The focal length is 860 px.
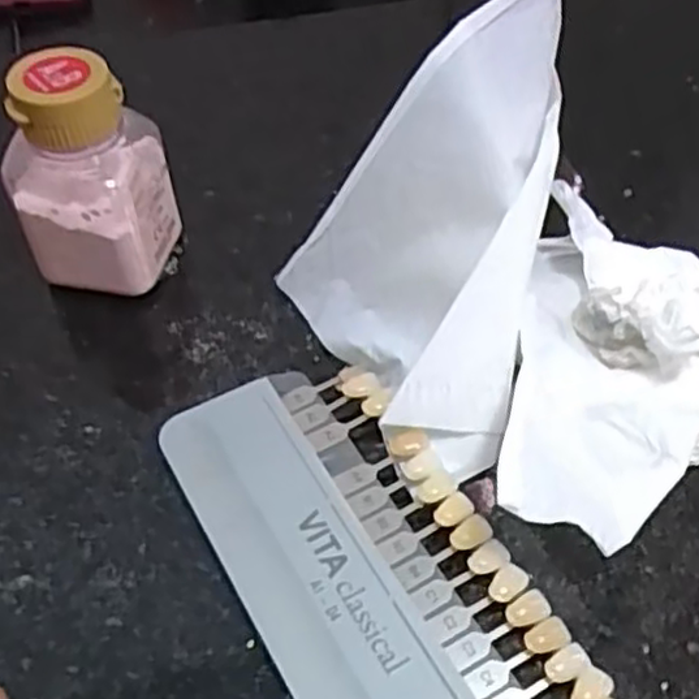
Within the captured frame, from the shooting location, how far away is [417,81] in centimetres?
26.0

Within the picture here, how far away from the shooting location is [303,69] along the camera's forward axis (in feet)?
1.243

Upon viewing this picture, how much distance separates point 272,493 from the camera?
24.2cm

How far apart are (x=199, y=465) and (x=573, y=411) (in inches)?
4.25

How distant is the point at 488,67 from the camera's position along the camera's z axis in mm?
260

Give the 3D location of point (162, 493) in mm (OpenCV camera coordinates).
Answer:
(-54, 42, 249)

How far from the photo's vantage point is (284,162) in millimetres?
347

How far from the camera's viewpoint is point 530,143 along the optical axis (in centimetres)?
25.6

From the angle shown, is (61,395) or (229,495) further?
(61,395)

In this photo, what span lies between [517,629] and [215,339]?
0.453ft

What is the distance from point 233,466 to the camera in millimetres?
249

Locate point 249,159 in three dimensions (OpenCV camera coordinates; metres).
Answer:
(-0.039, -0.075, 0.354)

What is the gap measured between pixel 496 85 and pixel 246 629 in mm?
170

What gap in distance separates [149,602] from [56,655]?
2.6cm

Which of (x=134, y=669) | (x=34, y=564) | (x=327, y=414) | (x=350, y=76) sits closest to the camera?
(x=134, y=669)

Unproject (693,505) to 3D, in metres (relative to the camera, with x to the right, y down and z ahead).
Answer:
(0.100, 0.045, 0.242)

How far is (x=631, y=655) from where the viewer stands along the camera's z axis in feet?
0.699

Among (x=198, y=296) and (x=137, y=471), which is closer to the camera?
(x=137, y=471)

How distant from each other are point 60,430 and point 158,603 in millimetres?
70

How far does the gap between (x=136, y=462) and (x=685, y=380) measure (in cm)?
16.2

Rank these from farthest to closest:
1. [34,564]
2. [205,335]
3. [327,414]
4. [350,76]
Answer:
1. [350,76]
2. [205,335]
3. [327,414]
4. [34,564]

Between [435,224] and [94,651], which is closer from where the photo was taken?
[94,651]

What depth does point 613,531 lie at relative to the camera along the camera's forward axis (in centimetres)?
21.4
